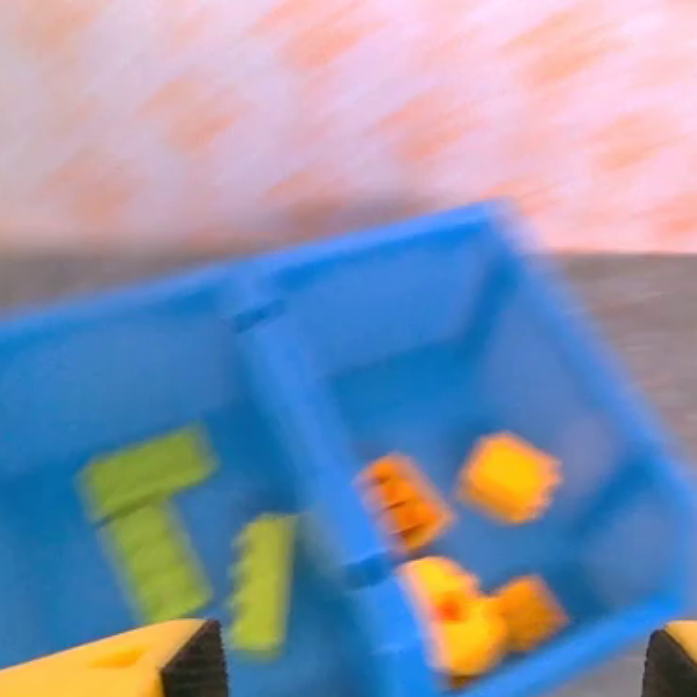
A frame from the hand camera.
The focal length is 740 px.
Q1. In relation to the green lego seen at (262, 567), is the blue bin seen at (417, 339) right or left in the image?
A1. Right

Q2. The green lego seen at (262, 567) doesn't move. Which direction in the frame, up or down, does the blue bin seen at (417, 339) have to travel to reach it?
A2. Down

